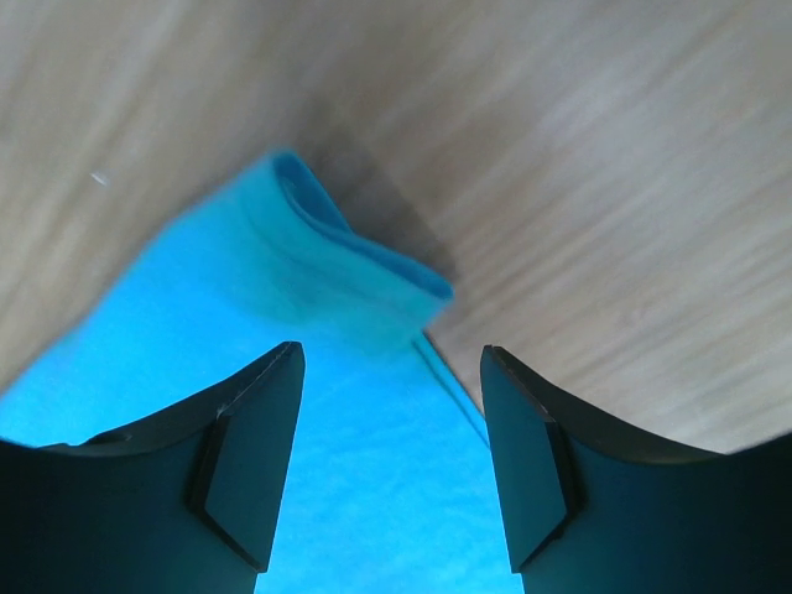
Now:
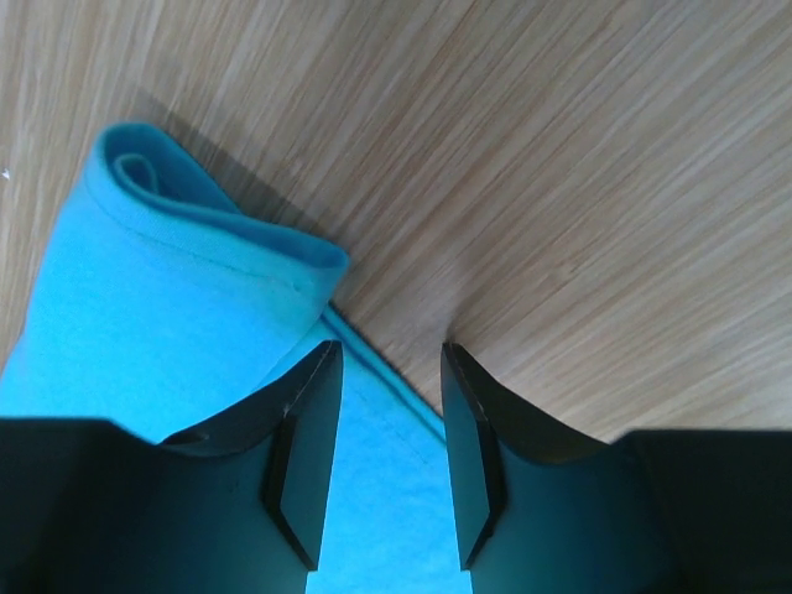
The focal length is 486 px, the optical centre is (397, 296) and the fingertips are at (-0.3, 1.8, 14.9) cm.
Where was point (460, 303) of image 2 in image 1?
[542, 334]
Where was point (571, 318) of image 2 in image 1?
[630, 351]
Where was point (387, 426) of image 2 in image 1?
[445, 441]
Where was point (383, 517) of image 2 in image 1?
[416, 527]
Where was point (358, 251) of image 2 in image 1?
[463, 284]
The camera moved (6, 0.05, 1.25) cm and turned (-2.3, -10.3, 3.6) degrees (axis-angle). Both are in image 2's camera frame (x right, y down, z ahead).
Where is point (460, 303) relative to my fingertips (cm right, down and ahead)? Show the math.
Same point in image 1: (542, 334)
Lens distortion: small
Corrected for the turn = (542, 334) rotated by (2.3, 10.3, -3.6) degrees = (645, 304)
Disparity in x = 645 - 460 = 185 px
Pixels from centre = 645 - 397 = 248 px
Depth = (focal length * move right - pixels from centre * move ahead) / disparity = (486 * 6 - 248 * 1.25) / 185 = (2916 - 310) / 185 = 2606 / 185 = 14.1 cm
Right of the camera = (x - centre x) * depth / focal length = (460 - 397) * 14.1 / 486 = 1.8 cm
Down from the camera = (y - centre y) * depth / focal length = (303 - 296) * 14.1 / 486 = 0.2 cm
From the fingertips = (right, down, depth) - fingertips = (1.8, 0.2, 14.1) - (-0.3, 1.8, 14.9) = (2.1, -1.6, -0.8) cm
Between the fingers? maybe
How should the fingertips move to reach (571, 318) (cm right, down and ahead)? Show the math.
Same point in image 1: (630, 351)
Lens distortion: small
Corrected for the turn = (630, 351) rotated by (2.3, 10.3, -3.6) degrees = (751, 317)
Disparity in x = 751 - 571 = 180 px
Pixels from centre = 751 - 397 = 354 px
Depth = (focal length * move right - pixels from centre * move ahead) / disparity = (486 * 6 - 354 * 1.25) / 180 = (2916 - 442.5) / 180 = 2473.5 / 180 = 13.7 cm
Right of the camera = (x - centre x) * depth / focal length = (571 - 397) * 13.7 / 486 = 4.9 cm
Down from the camera = (y - centre y) * depth / focal length = (318 - 296) * 13.7 / 486 = 0.6 cm
From the fingertips = (right, down, depth) - fingertips = (4.9, 0.6, 13.7) - (-0.3, 1.8, 14.9) = (5.2, -1.2, -1.2) cm
Between the fingers? no
